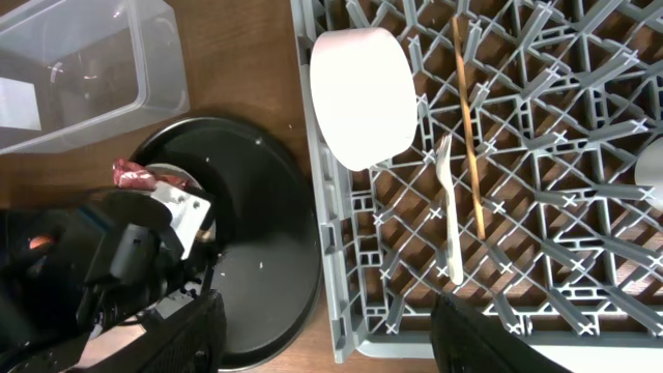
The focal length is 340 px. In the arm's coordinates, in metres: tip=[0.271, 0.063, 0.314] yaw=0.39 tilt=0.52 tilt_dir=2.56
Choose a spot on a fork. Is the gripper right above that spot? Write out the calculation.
Fork: at (442, 167)
Going straight down, the gripper lands at: (411, 214)
Error right in the image ≈ 0.034 m
Error up in the image ≈ 0.054 m
Image right, in the arm's axes = (cos(yaw), sin(yaw)) = (cos(0.39), sin(0.39)) = (0.925, 0.380)
Image up, in the arm's axes = (-sin(yaw), cos(yaw)) = (-0.380, 0.925)
Move = error right × image right + error up × image up = 0.034 × (0.925, 0.380) + 0.054 × (-0.380, 0.925) = (0.011, 0.063) m
New position = tip + move = (0.271, 0.063) + (0.011, 0.063) = (0.282, 0.126) m
Length of the move = √(0.011² + 0.063²) = 0.064 m
Lined up (within 0.02 m)? 0.064 ≥ 0.02, so no
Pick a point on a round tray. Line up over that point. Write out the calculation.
Round tray: at (242, 167)
Going straight down, the gripper lands at: (411, 214)
Error right in the image ≈ -0.230 m
Error up in the image ≈ 0.057 m
Image right, in the arm's axes = (cos(yaw), sin(yaw)) = (cos(0.39), sin(0.39)) = (0.925, 0.380)
Image up, in the arm's axes = (-sin(yaw), cos(yaw)) = (-0.380, 0.925)
Move = error right × image right + error up × image up = -0.230 × (0.925, 0.380) + 0.057 × (-0.380, 0.925) = (-0.234, -0.035) m
New position = tip + move = (0.271, 0.063) + (-0.234, -0.035) = (0.037, 0.028) m
Length of the move = √((-0.234)² + (-0.035)²) = 0.237 m
Lined up before moving (within 0.02 m)? 0.237 ≥ 0.02, so no
